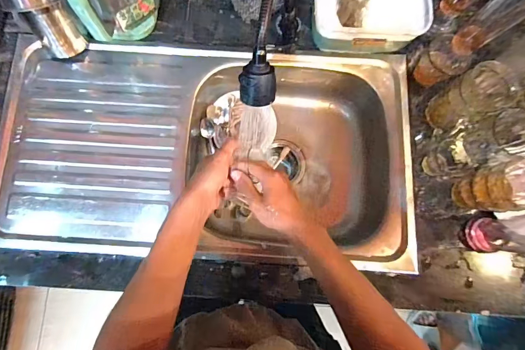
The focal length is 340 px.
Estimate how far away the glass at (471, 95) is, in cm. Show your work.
Edge pixels: (429, 126), (511, 71)
Actual size ≈ 16.6 cm
Apparent size = sqrt((511 - 429)^2 + (126 - 71)^2) = 99 px
Depth = focal length * actual size / apparent size = 340 * 16.6 / 99 = 57.0 cm
